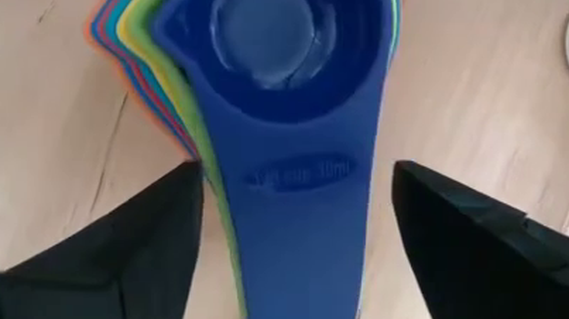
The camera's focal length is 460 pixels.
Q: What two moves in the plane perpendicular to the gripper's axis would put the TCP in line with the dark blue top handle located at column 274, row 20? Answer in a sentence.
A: To line the gripper up with the dark blue top handle located at column 274, row 20 in its own frame, it should move 7 mm left and 32 mm up.
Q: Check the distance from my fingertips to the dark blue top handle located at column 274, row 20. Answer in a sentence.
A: The distance separating the dark blue top handle located at column 274, row 20 from the fingertips is 42 mm.
